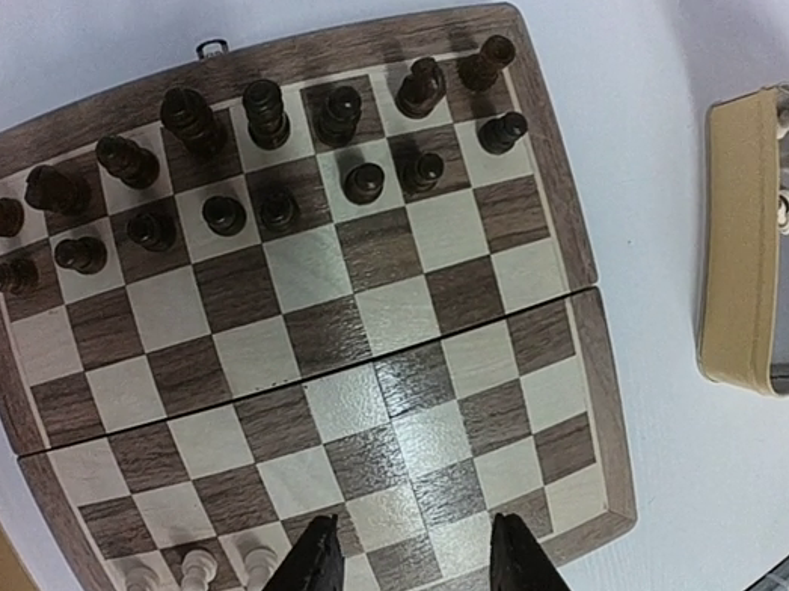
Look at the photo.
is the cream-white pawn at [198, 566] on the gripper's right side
no
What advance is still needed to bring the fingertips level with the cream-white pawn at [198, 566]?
5.2 centimeters
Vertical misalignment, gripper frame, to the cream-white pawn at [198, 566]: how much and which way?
down 10.8 centimeters
